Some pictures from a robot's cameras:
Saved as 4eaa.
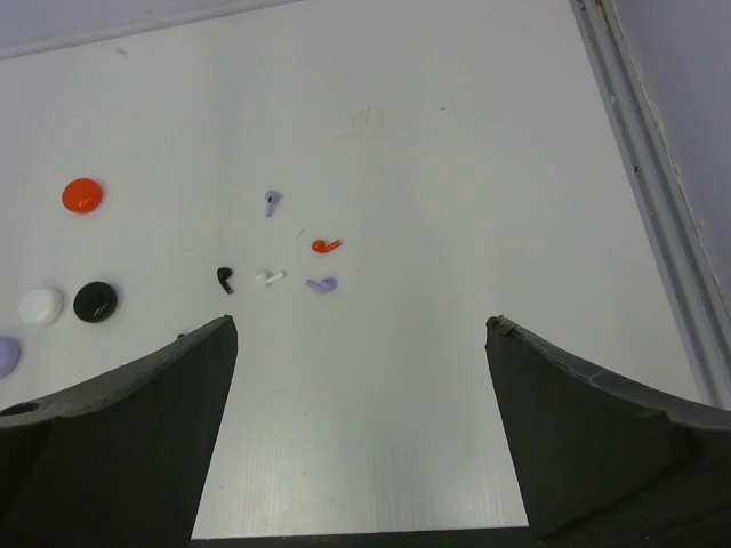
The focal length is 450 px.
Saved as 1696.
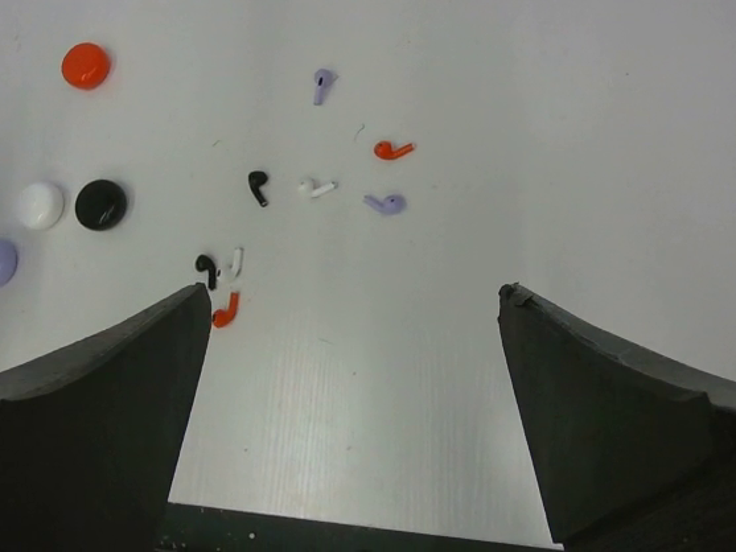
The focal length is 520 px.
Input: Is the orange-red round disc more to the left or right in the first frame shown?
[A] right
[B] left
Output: B
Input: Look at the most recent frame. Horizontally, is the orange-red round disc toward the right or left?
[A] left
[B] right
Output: A
